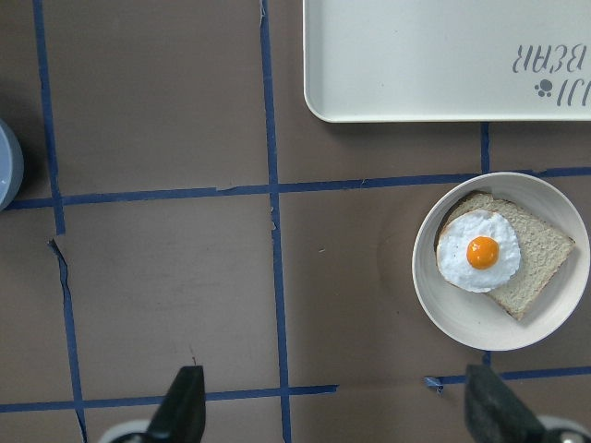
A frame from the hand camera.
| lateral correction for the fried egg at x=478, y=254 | right |
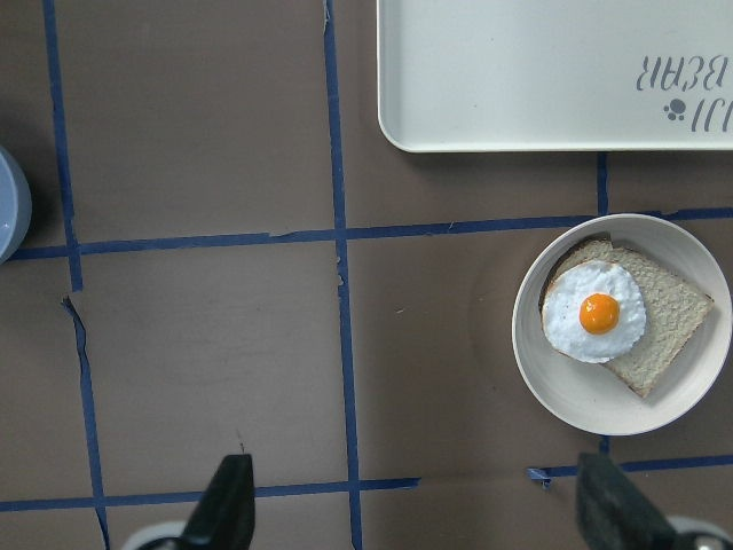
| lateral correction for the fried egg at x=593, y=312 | right |
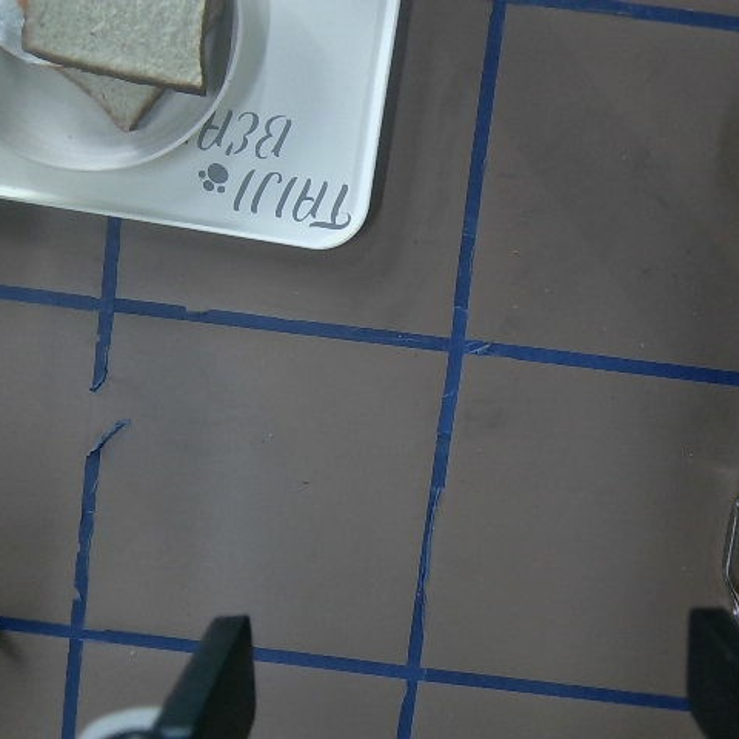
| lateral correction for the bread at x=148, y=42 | left |
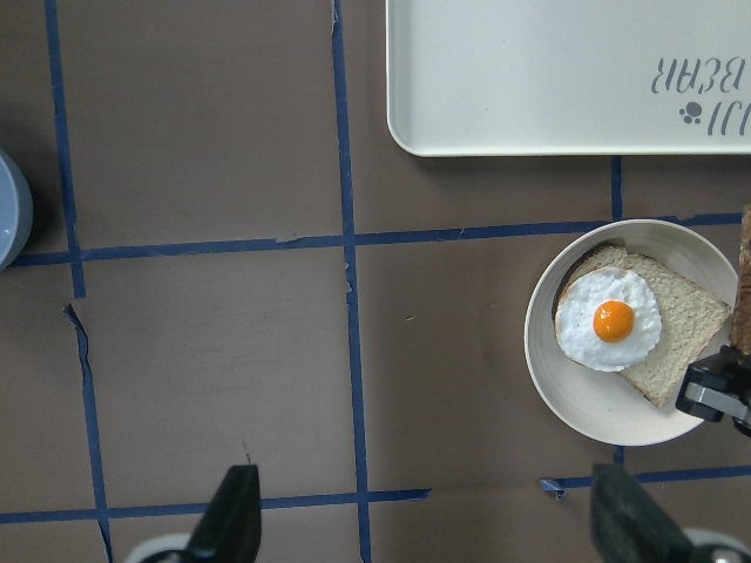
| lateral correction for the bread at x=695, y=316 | right |
